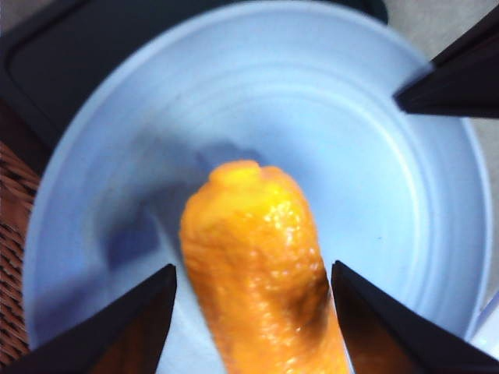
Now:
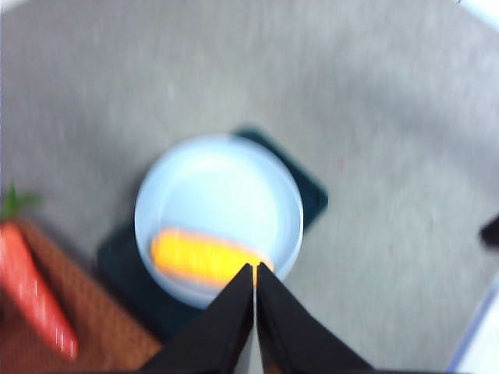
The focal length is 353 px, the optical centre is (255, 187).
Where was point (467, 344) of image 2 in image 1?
out of view
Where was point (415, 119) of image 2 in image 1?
out of view
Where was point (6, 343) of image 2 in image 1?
out of view
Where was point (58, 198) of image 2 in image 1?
out of view
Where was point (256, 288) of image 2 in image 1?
on the gripper
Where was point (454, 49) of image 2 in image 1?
out of view
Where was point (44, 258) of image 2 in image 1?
out of view
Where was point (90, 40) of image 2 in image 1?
out of view
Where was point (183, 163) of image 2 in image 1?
out of view
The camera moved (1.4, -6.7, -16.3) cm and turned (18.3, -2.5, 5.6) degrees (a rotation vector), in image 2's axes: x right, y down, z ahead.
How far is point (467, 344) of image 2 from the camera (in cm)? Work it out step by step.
In image 1: out of view, so can't triangulate
Depth by eye ≈ 43.9 cm
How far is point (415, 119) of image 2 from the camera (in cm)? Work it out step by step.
In image 1: out of view, so can't triangulate
Depth by eye ≈ 57.7 cm
